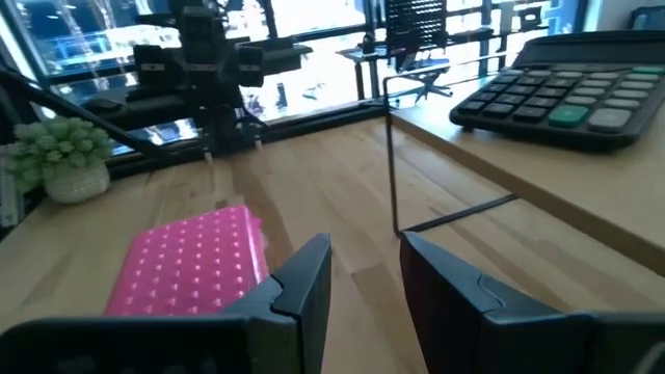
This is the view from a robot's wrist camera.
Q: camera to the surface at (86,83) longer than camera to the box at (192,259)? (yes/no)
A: Yes.
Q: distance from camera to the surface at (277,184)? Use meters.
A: About 0.556 meters.
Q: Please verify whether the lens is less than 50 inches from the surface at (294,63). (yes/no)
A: Yes.
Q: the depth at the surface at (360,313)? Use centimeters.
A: About 29.9 centimeters.
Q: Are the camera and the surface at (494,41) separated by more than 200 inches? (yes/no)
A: No.
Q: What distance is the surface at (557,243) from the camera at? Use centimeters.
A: About 34.5 centimeters.
